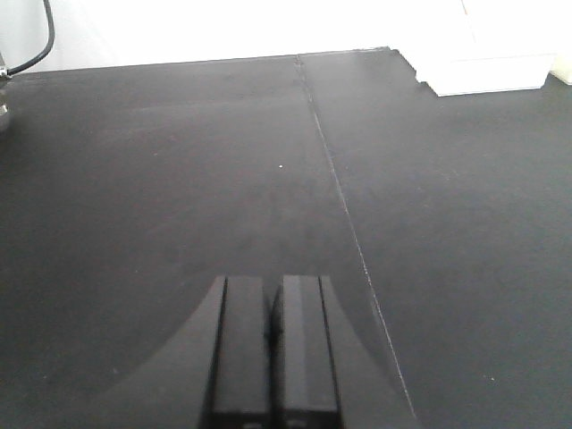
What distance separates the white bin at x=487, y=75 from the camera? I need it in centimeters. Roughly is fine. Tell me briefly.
Roughly 56 cm.
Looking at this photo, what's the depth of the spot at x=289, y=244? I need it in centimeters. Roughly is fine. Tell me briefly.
Around 36 cm.
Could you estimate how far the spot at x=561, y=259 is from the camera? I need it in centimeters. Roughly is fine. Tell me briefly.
Around 33 cm.
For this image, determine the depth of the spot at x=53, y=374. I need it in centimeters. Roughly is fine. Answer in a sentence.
It's 27 cm away.
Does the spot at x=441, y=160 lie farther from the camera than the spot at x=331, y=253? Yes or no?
Yes.
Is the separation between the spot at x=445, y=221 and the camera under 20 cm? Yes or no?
No.
